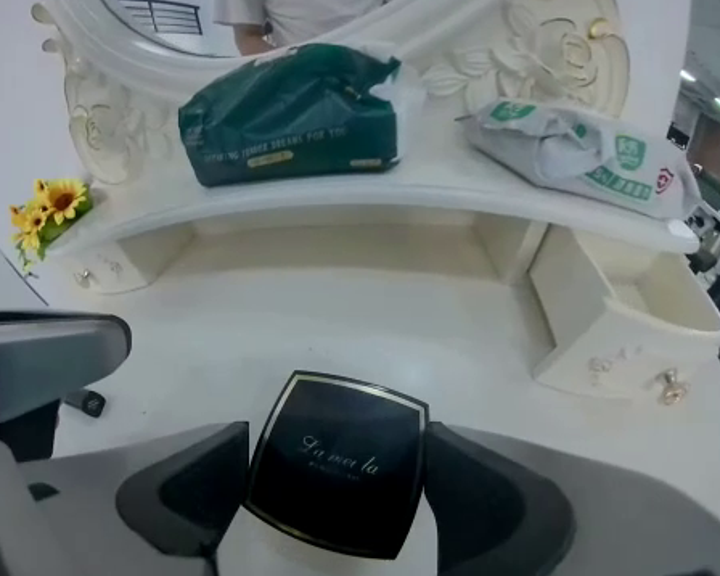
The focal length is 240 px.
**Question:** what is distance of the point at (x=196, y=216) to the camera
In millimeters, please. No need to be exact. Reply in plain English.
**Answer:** About 159 millimetres from the camera.

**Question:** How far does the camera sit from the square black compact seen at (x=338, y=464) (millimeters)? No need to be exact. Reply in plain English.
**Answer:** 88 millimetres from the camera.

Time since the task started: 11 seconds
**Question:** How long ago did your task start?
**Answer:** The task started 11 seconds ago.

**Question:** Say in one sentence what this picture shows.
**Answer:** A gripper is holding a square black case with lettering on it over a white dressing table with a mirror.

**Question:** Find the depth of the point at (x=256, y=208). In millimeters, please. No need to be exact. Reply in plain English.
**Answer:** Looks like 156 millimetres.

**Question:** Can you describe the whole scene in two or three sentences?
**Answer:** An ornate white vanity table with a mirror stands in front of the gripper, with a green package and a white package on its raised shelf and yellow flowers at the left. The drawer on the right is pulled open, while the one on the left is closed. In the foreground, the gripper's jaws hold a square black case with a thin gold-coloured border.

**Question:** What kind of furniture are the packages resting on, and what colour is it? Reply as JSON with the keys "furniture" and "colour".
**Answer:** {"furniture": "dressing table", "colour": "white"}

